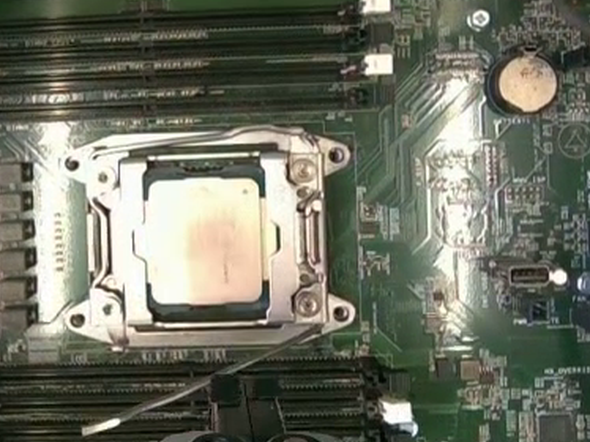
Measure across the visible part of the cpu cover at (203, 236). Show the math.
True size ≈ 8.2 cm
Endpoints: (89, 239), (325, 234)
Size in pixels = √((325 − 89)² + (239 − 234)²) = 236 px
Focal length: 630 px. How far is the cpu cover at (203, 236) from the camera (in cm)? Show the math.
Depth = focal length × true size / size in pixels = 630 × 8.2 / 236 = 21.9 cm
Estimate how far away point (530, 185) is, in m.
0.220
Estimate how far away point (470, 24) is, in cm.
22.1
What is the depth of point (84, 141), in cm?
22.5
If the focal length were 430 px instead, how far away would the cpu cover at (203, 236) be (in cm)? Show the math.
Depth = focal length × true size / size in pixels = 430 × 8.2 / 236 = 14.9 cm
